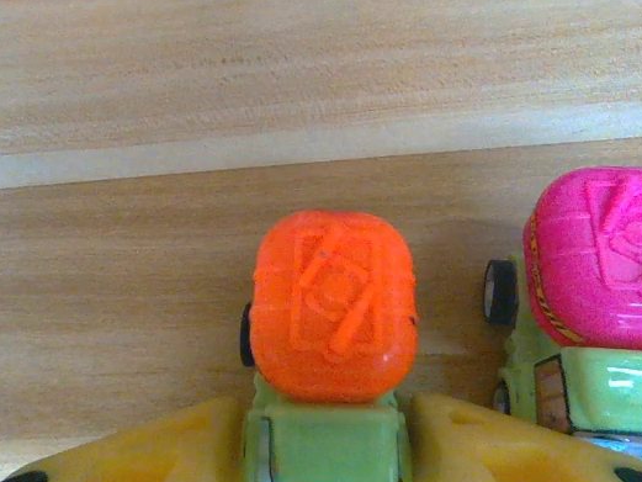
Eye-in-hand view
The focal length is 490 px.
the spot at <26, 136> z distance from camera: 129 mm.
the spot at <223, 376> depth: 103 mm.
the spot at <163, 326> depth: 108 mm.
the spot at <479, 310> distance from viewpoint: 105 mm.
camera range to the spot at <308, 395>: 70 mm.
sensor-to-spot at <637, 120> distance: 118 mm.
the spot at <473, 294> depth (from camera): 106 mm.
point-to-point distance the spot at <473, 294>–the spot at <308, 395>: 51 mm.
